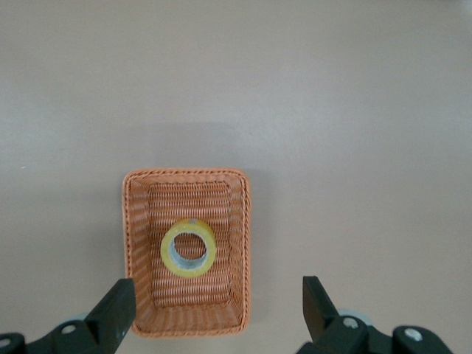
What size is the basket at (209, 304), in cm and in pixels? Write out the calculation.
Physical span: about 34.0 cm
Opposite edges: (186, 169), (186, 335)
Span in the image = 335 - 169 = 166 px
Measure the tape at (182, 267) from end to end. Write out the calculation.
Physical span: about 11.6 cm
Opposite edges: (188, 219), (188, 276)
Span in the image = 276 - 219 = 57 px
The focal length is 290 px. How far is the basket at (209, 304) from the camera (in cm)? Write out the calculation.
Distance from the camera = focal length * physical span / span in the image = 290 * 34.0 / 166 = 59.4 cm
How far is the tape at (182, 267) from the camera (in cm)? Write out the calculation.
Distance from the camera = focal length * physical span / span in the image = 290 * 11.6 / 57 = 59.0 cm
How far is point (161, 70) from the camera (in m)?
0.577
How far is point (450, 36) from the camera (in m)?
0.596
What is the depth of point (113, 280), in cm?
61.3
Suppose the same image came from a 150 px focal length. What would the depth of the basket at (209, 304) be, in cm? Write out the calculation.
Distance from the camera = focal length * physical span / span in the image = 150 * 34.0 / 166 = 30.7 cm
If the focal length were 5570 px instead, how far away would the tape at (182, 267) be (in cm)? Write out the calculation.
Distance from the camera = focal length * physical span / span in the image = 5570 * 11.6 / 57 = 1133.5 cm
